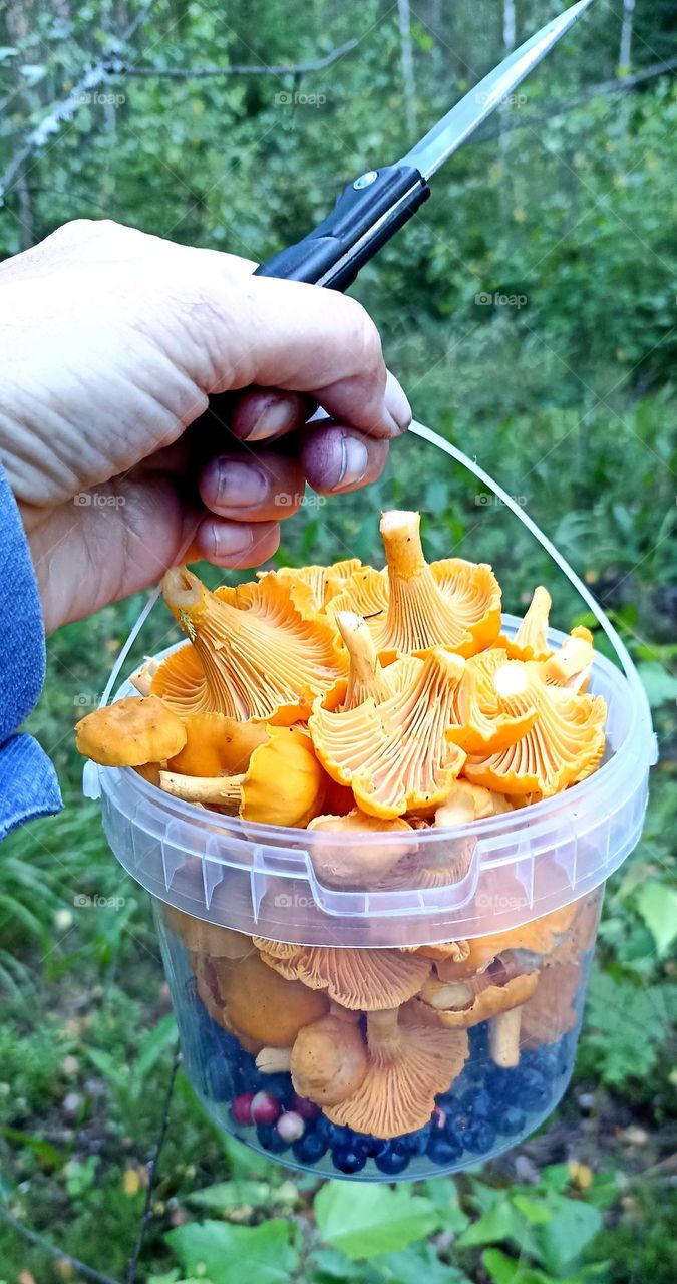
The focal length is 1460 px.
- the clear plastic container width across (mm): 122
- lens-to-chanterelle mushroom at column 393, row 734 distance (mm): 349
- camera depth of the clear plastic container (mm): 347
